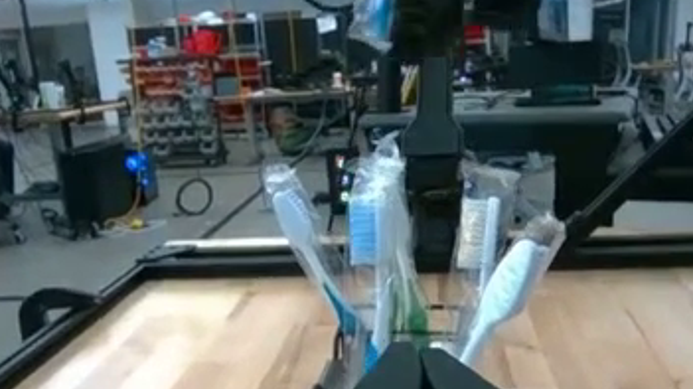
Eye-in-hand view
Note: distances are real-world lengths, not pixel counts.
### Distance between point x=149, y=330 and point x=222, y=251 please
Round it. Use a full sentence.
Taking depth into account, point x=149, y=330 and point x=222, y=251 are 20 cm apart.

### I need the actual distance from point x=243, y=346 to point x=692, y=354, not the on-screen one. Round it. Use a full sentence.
A string stretched from point x=243, y=346 to point x=692, y=354 would measure 39 cm.

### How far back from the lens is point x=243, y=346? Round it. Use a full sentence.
In camera coordinates, point x=243, y=346 has a depth of 59 cm.

